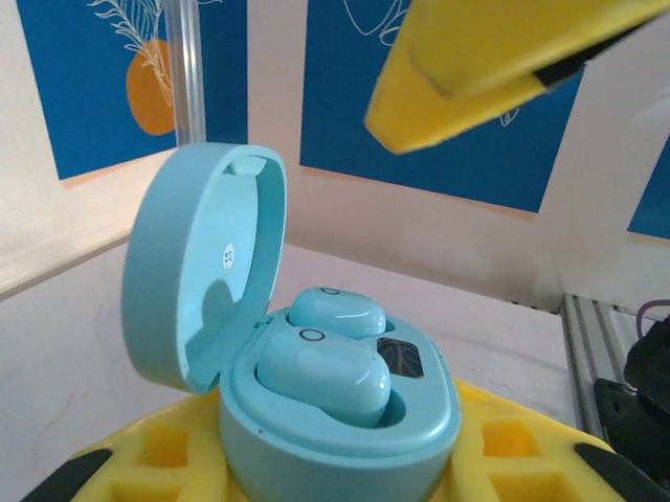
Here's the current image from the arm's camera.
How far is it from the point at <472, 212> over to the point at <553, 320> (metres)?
Approximately 0.207 metres.
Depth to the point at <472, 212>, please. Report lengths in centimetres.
I'd say 68.3 centimetres.
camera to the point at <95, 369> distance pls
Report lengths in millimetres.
447 millimetres, roughly.
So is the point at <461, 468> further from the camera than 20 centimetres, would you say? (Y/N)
N
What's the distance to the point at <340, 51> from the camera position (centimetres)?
The point at <340, 51> sits about 66.1 centimetres away.
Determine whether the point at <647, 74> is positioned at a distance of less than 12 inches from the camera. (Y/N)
N
